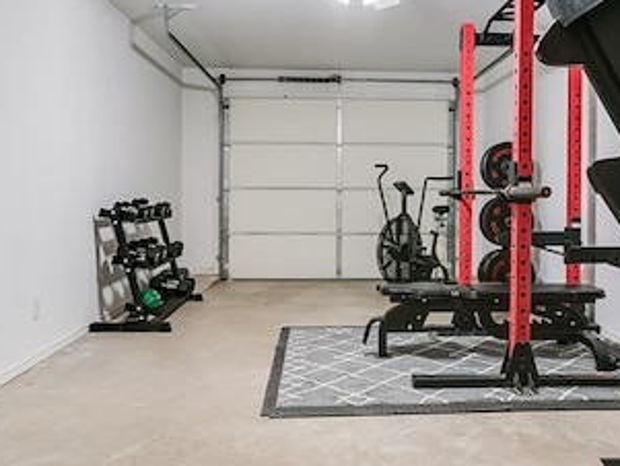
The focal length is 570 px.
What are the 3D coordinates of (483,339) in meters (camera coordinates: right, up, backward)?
(1.38, -0.82, -4.44)

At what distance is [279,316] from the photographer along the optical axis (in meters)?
5.39

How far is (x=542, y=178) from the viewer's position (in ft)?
18.2

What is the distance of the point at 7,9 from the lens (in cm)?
339

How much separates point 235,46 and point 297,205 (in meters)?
2.28

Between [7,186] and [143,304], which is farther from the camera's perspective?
[143,304]

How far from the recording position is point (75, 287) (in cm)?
453

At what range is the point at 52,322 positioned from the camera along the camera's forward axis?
4.17 m

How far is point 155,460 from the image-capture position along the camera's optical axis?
8.06 feet

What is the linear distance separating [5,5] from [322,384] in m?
2.89

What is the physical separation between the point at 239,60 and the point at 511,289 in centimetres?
500

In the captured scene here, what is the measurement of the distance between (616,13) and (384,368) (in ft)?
8.84

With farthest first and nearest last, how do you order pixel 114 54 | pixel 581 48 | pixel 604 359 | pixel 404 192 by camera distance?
pixel 404 192, pixel 114 54, pixel 604 359, pixel 581 48

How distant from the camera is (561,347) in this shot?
4.20 meters

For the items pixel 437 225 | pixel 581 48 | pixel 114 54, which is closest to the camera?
pixel 581 48

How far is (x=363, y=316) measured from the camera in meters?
5.41

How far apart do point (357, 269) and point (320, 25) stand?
347cm

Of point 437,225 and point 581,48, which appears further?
point 437,225

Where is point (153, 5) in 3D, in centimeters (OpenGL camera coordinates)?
(-138, 204, -500)

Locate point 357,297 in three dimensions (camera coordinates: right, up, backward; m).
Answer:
(0.56, -0.71, -6.41)

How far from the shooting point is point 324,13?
5.07m

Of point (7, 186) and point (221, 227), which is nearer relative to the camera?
point (7, 186)

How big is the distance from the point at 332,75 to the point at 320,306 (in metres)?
3.26
